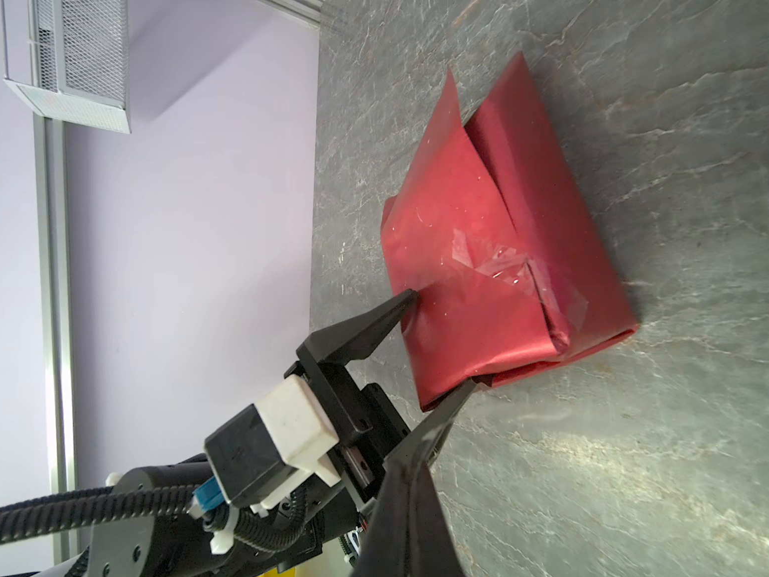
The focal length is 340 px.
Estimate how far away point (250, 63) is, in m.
0.618
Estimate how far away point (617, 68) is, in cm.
20.5
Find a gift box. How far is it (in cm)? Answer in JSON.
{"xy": [492, 241], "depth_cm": 18.4}
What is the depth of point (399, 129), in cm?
40.8
